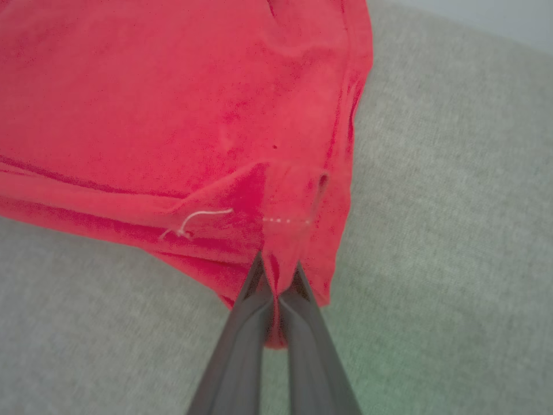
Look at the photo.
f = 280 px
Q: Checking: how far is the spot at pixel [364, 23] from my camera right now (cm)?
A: 18.8
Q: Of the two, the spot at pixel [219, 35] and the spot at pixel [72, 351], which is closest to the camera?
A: spot at pixel [72, 351]
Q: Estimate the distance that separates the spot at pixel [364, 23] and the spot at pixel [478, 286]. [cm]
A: 17.2
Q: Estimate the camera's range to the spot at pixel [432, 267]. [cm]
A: 13.9
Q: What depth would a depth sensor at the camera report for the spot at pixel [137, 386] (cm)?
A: 12.3
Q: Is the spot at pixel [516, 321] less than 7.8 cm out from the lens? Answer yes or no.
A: No
